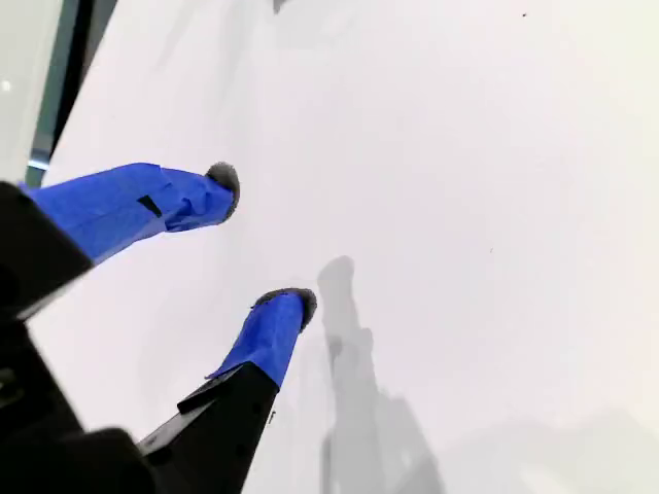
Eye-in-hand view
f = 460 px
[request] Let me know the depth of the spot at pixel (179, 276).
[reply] 28.0 cm
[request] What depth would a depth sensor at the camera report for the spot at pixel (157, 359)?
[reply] 27.7 cm
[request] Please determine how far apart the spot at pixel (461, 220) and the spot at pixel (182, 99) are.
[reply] 25.0 cm
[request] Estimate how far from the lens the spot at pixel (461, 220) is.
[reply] 14.0 cm
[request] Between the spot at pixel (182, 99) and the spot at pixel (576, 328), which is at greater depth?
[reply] the spot at pixel (182, 99)
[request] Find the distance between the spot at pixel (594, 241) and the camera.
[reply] 11.1 cm
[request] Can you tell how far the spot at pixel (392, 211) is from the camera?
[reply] 16.1 cm
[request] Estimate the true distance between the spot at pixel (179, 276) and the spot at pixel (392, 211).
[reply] 16.6 cm
